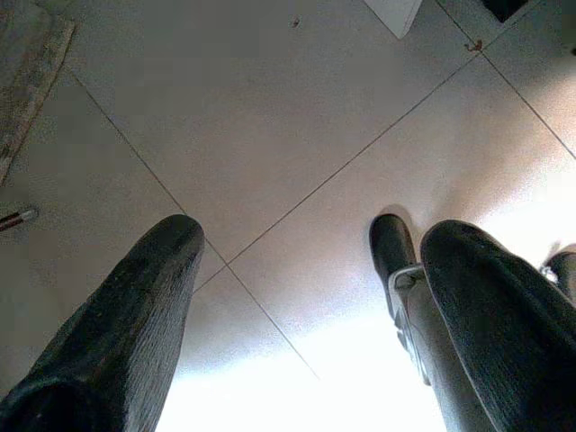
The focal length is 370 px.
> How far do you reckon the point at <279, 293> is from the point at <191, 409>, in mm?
274 millimetres
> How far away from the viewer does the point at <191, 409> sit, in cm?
67 centimetres
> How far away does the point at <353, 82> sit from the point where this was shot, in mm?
616 millimetres
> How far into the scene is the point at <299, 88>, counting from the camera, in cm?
63 centimetres
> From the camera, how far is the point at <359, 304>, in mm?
629 millimetres
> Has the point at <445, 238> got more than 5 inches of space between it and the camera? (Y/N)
N
